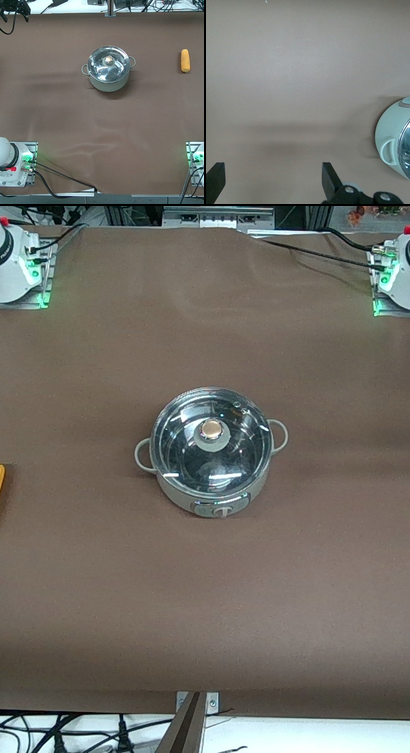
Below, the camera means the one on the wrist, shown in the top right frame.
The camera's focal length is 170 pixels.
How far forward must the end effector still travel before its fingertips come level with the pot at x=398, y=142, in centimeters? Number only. 25.6
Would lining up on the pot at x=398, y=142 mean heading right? Yes.
